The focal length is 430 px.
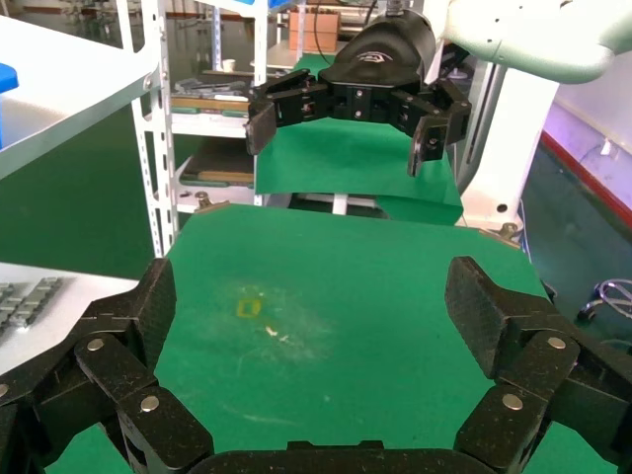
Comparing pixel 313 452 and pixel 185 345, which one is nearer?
pixel 313 452

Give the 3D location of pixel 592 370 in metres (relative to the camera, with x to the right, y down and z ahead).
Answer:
(0.067, 0.033, 0.109)

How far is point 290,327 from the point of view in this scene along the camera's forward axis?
0.565m

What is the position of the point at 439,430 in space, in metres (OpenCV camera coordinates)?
(0.130, 0.205, 0.464)

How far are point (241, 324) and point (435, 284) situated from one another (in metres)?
0.309

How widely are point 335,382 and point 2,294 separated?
0.573 meters

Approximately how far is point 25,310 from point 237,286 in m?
0.355

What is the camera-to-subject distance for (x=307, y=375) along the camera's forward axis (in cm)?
50.4

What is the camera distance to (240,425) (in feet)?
1.432

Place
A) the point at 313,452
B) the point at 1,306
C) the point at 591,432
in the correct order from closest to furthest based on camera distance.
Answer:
1. the point at 313,452
2. the point at 591,432
3. the point at 1,306

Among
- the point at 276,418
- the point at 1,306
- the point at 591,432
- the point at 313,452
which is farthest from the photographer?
the point at 1,306

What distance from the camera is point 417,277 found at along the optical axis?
0.689 meters

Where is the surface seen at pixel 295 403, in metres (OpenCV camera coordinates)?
(-0.023, 0.183, 0.468)

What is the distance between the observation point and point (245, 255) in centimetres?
68.3

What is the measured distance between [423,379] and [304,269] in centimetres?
24.3

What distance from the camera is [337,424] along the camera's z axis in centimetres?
45.6

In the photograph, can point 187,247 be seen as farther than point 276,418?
Yes

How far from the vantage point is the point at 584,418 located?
107 millimetres

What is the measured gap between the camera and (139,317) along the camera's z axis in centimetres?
11.6

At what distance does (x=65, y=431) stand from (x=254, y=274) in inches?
21.71

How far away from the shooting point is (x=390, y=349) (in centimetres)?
55.7

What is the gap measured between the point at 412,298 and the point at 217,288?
0.934 ft

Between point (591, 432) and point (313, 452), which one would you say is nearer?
point (313, 452)
